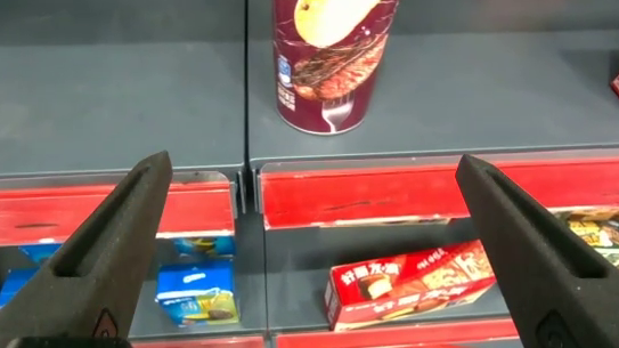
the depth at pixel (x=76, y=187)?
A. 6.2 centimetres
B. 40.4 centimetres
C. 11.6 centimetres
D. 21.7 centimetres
D

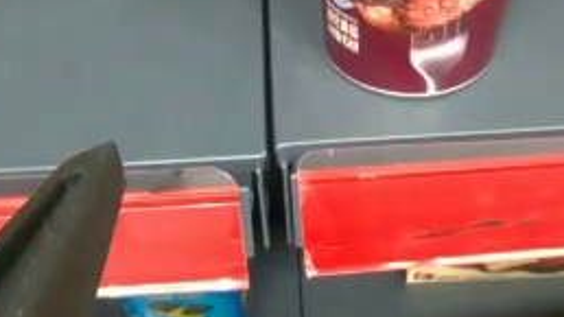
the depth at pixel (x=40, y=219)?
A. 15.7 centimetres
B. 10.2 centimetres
B

